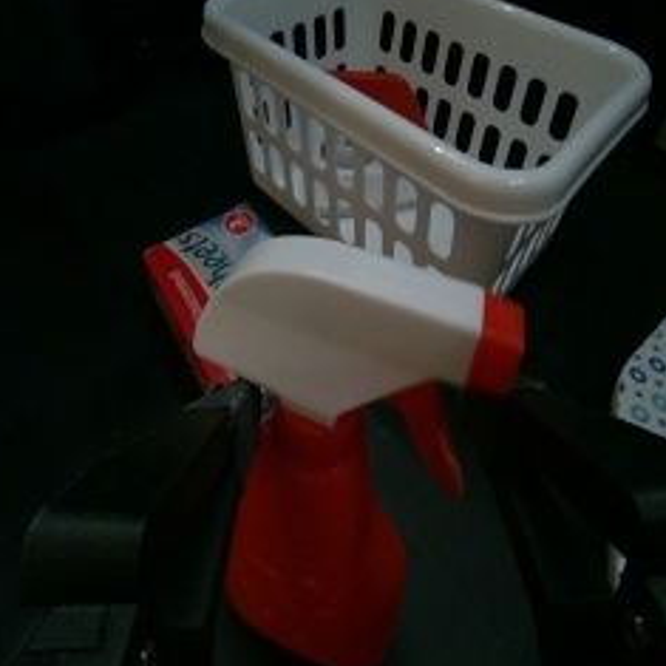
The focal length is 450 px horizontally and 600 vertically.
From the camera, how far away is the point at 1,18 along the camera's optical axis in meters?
0.400

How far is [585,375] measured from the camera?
11.52 inches

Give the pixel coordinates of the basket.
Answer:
(429, 111)

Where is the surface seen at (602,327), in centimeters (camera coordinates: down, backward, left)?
(-0.3, -32.0, -19.7)

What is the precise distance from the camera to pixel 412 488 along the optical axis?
0.245 meters

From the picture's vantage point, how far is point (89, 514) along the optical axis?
0.077 m

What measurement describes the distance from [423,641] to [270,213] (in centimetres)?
27.0

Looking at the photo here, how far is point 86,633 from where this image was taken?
0.070 m

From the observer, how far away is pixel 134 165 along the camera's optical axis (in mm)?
425

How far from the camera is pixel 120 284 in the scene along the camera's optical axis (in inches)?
12.87

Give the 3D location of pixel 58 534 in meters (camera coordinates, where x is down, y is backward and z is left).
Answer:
(0.025, -0.074, 0.045)

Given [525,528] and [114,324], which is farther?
[114,324]

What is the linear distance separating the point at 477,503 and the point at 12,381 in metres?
0.281

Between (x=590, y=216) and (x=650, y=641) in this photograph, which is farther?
(x=590, y=216)

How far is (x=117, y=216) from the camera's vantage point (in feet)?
1.234

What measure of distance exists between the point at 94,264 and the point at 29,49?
8.16 inches

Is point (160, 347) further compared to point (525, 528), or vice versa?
point (160, 347)

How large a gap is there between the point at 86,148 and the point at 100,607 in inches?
18.06
